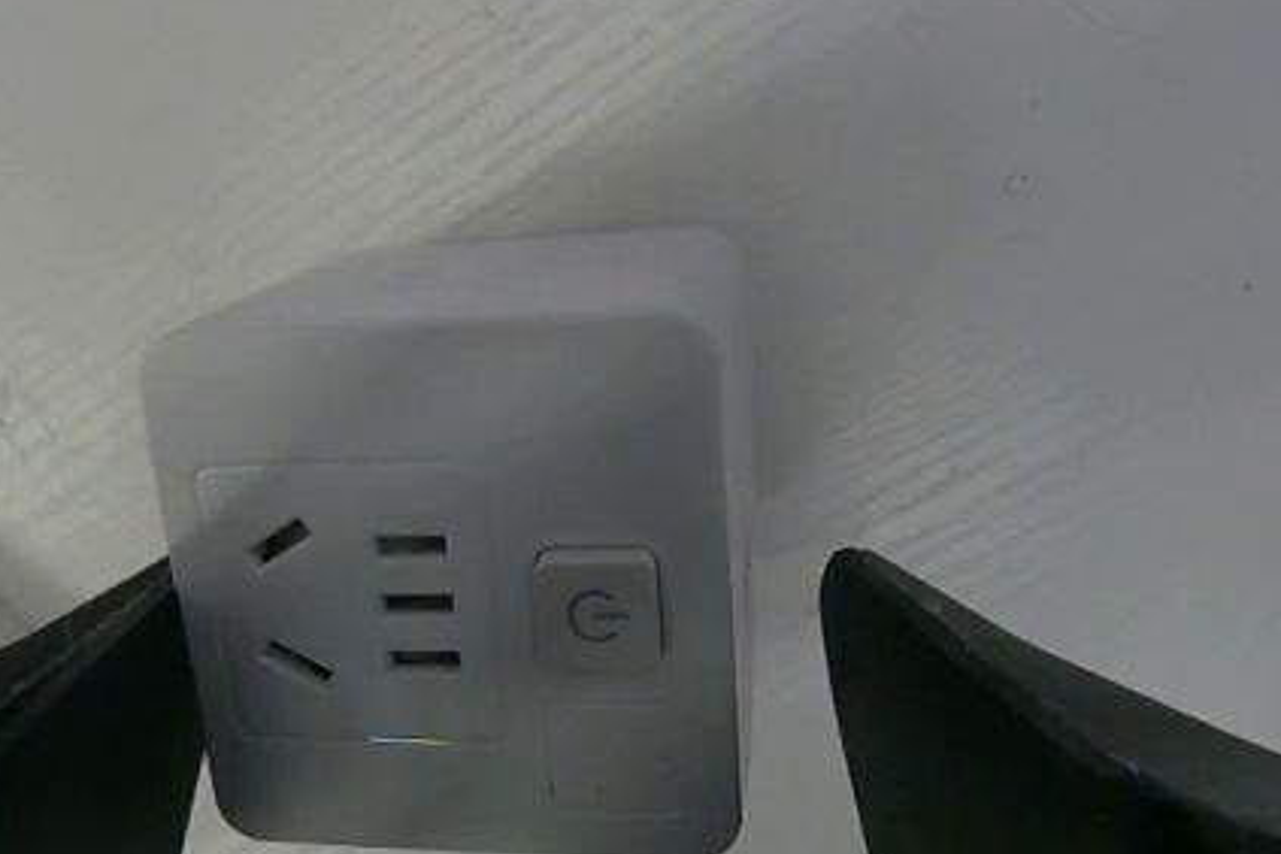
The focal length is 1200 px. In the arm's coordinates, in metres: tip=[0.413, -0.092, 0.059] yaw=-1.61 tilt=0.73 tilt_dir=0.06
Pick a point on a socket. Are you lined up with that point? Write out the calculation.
Socket: at (449, 540)
Where the gripper would land if lowered vertically: (522, 580)
Gap right in the picture ≈ -0.004 m
Gap up in the picture ≈ 0.012 m
Picture right, in the arm's axes = (cos(yaw), sin(yaw)) = (cos(-1.61), sin(-1.61)) = (-0.039, -0.999)
Picture up, in the arm's axes = (-sin(yaw), cos(yaw)) = (0.999, -0.039)
Move = gap right × picture right + gap up × picture up = -0.004 × (-0.039, -0.999) + 0.012 × (0.999, -0.039) = (0.012, 0.004) m
New position = tip + move = (0.413, -0.092) + (0.012, 0.004) = (0.425, -0.088) m
Length of the move = √(0.012² + 0.004²) = 0.013 m
Lined up (within 0.02 m)? 0.013 < 0.02, so yes
